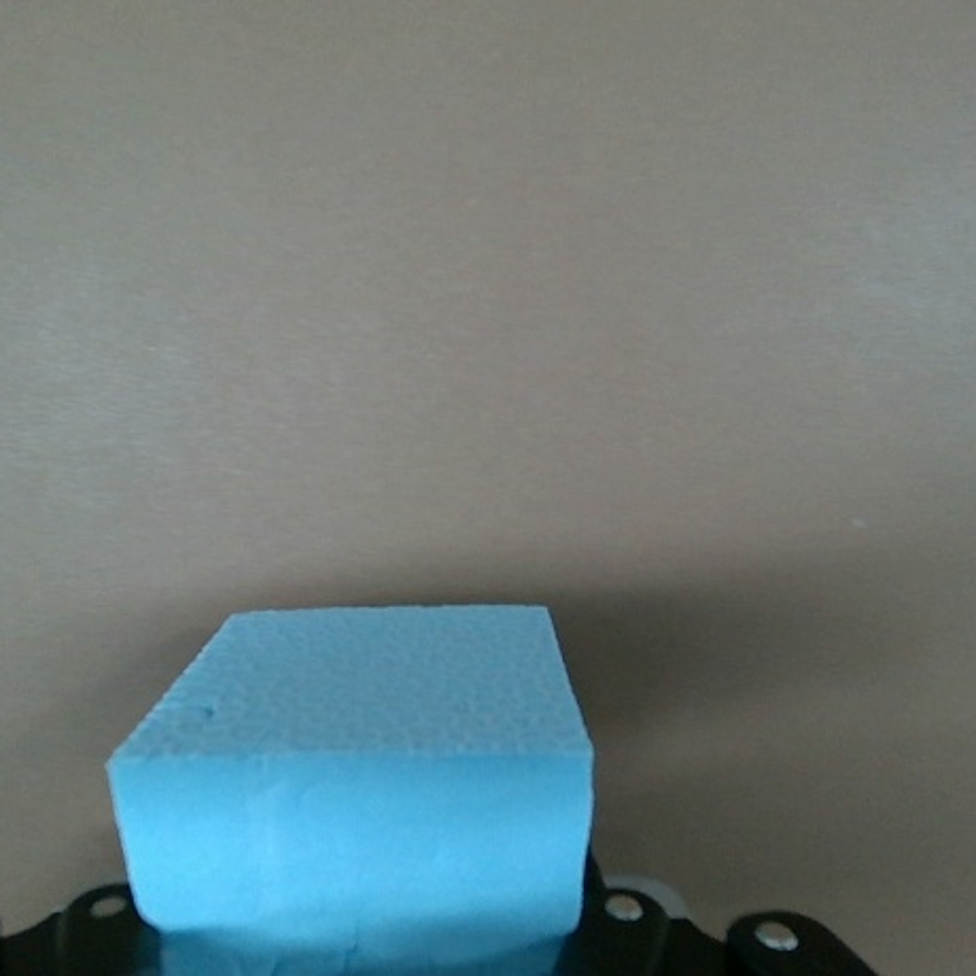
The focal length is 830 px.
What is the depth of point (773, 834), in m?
0.171
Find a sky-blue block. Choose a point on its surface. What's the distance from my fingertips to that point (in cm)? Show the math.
Where the fingertips would meet: pixel (389, 829), depth: about 16.4 cm
Sky-blue block: pixel (357, 779), depth: about 10.3 cm
Ahead = object depth - fingertip depth = 10.3 - 16.4 = -6.1 cm
Right of the fingertips: about 0.0 cm
Down from the fingertips: about -2.9 cm
Total distance = sqrt(ahead^2 + right^2 + down^2) = sqrt((-6.1)^2 + 0.0^2 + (-2.9)^2) = 6.8 cm
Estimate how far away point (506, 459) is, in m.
0.160
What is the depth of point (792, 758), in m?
0.170
